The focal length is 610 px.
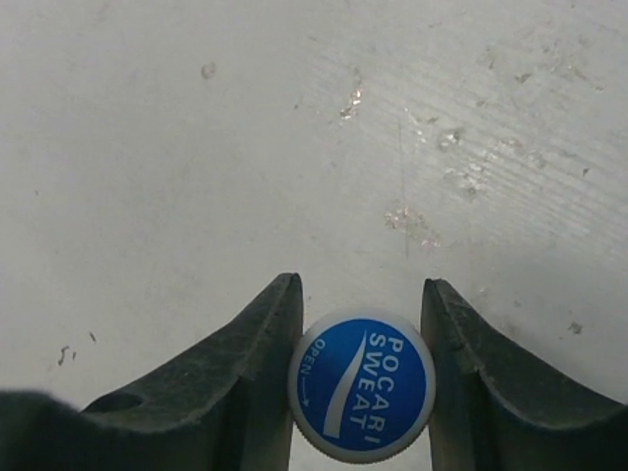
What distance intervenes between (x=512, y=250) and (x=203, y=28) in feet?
0.483

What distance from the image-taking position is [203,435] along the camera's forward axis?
0.215ft

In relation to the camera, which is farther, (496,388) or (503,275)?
(503,275)

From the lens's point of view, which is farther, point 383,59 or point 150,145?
point 150,145

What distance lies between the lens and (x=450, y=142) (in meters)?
0.209

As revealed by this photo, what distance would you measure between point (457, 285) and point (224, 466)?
145 mm

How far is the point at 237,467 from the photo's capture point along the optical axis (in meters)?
0.081

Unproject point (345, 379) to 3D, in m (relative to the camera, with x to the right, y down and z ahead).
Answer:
(0.006, 0.026, 0.113)

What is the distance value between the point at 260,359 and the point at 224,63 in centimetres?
17.0

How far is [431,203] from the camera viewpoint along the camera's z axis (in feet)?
0.690

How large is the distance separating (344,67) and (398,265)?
0.248ft

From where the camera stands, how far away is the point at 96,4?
0.862ft

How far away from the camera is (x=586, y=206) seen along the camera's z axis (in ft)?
0.631

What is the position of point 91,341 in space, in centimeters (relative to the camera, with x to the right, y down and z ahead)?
(-8.9, 4.3, 25.7)

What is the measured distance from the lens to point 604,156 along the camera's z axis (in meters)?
0.191

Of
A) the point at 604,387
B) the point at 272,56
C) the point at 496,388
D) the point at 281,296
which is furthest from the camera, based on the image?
the point at 272,56

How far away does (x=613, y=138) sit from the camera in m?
0.190

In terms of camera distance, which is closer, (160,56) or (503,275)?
(503,275)

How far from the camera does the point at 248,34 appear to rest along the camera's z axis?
0.237 meters

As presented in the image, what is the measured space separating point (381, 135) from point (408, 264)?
1.86 inches

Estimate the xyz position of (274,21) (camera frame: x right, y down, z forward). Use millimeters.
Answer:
(-15, -82, 234)

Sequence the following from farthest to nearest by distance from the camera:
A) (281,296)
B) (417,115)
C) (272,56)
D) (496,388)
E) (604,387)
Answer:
(272,56) → (417,115) → (604,387) → (281,296) → (496,388)

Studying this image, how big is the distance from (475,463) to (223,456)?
31 millimetres
